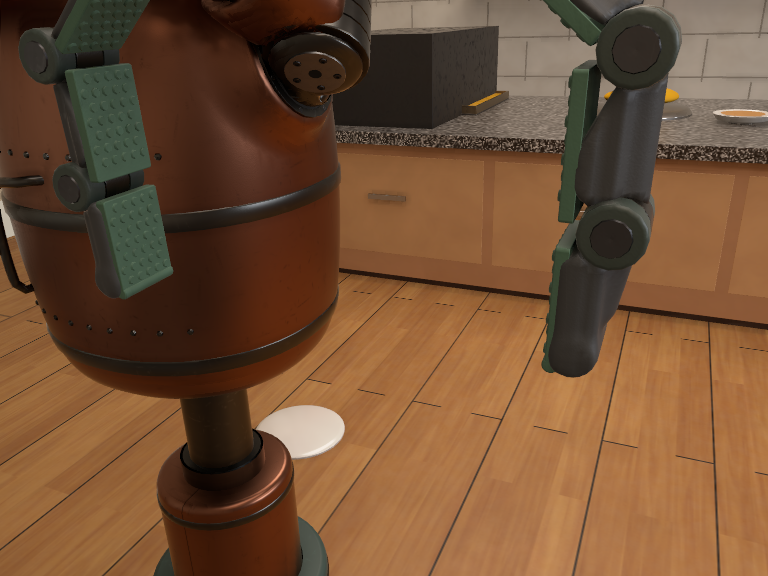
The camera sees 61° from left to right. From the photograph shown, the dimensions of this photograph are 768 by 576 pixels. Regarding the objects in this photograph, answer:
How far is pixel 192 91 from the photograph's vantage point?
634 mm

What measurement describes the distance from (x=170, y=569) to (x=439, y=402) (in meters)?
1.792

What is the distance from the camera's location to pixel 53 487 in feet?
7.727

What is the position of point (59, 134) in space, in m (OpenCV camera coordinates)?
(-0.321, -0.152, 0.648)

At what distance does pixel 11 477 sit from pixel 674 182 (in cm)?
315.8

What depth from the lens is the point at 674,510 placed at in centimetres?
215.1

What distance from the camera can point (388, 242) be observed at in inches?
156.85

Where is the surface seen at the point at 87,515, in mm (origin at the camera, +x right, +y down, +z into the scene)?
(-1004, 771, 2215)

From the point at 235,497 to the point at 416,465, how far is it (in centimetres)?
153.2

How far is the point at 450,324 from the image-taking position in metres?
3.482

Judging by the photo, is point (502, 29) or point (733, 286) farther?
point (502, 29)

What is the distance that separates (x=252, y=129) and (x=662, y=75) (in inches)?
23.08

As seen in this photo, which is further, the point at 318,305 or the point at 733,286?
the point at 733,286

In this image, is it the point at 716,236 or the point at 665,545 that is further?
the point at 716,236

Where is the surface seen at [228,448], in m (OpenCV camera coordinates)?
(-0.229, 0.236, 0.962)

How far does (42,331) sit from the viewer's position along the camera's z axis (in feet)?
11.676

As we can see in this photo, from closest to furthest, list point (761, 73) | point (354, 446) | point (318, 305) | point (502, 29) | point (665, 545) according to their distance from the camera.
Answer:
1. point (318, 305)
2. point (665, 545)
3. point (354, 446)
4. point (761, 73)
5. point (502, 29)

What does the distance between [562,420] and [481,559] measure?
2.732ft

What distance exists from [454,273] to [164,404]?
1821 mm

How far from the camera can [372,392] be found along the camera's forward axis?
2.880 meters

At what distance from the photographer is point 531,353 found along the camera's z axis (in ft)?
10.371

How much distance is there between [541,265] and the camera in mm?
3645

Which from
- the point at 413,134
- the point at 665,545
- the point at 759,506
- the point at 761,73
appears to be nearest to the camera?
the point at 665,545
